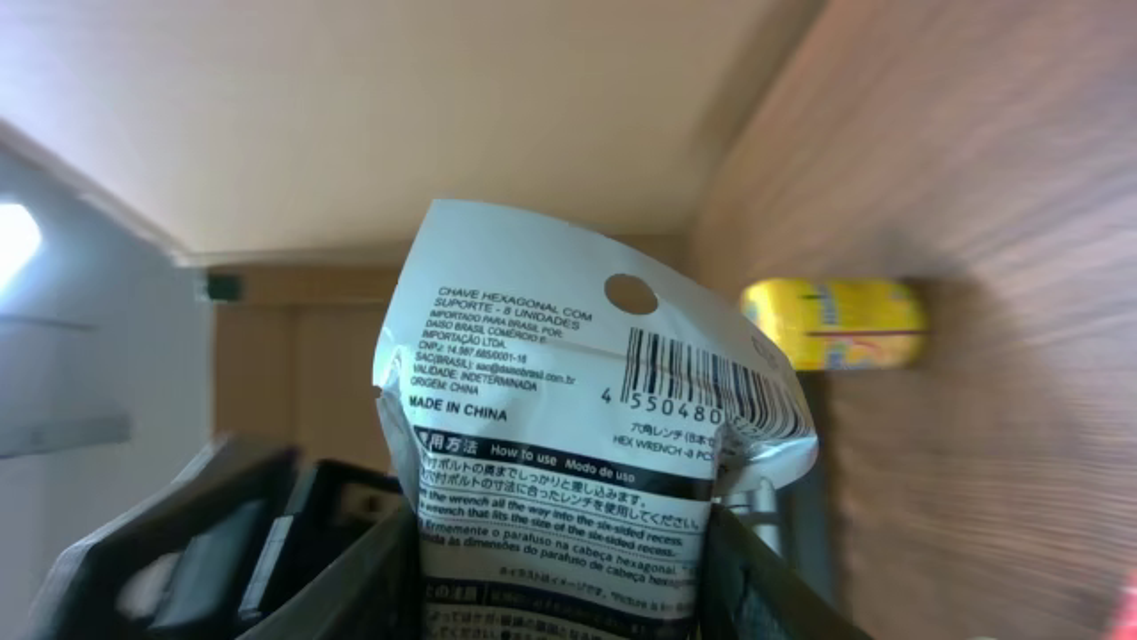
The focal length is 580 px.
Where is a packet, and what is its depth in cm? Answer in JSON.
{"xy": [574, 409], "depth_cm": 8.3}
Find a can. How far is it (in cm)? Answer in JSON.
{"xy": [842, 322], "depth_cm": 32.8}
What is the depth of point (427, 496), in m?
0.083
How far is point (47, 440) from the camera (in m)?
1.957
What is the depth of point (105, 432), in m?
2.142
